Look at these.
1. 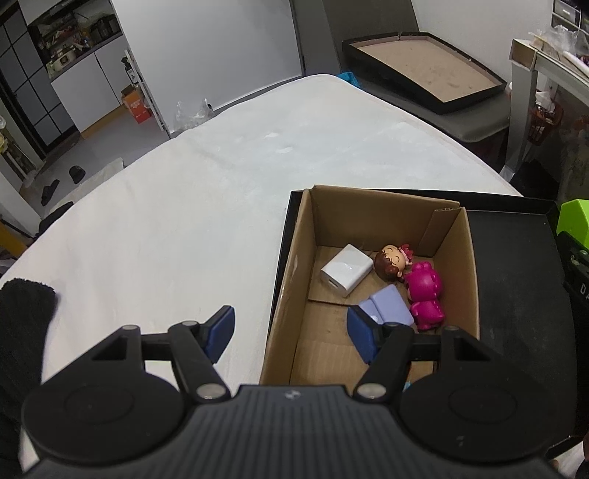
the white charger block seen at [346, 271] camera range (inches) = 10.7
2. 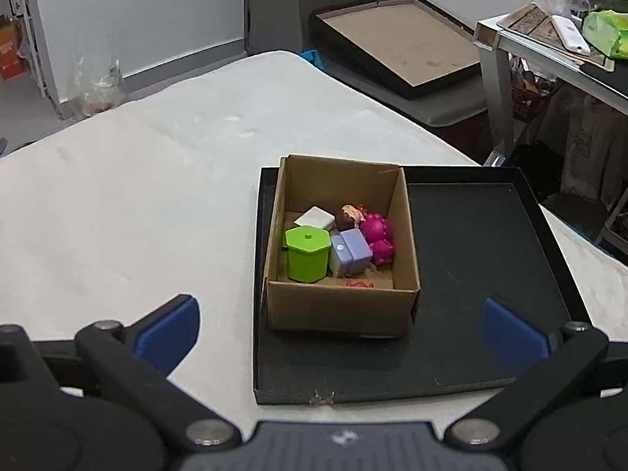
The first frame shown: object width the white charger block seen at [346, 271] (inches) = 2.0
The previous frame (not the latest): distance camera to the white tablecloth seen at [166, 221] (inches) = 16.1
